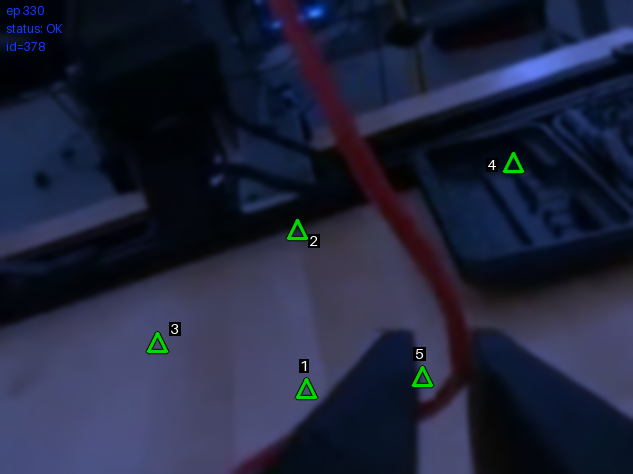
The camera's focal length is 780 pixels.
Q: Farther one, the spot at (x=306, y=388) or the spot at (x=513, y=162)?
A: the spot at (x=513, y=162)
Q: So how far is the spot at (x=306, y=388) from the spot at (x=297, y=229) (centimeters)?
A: about 16.9 cm
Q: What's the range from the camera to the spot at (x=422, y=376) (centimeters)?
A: about 33.3 cm
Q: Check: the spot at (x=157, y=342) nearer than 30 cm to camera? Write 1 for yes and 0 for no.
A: 0
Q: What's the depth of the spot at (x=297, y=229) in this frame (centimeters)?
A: about 50.6 cm
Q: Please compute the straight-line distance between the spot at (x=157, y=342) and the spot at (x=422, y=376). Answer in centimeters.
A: about 16.5 cm
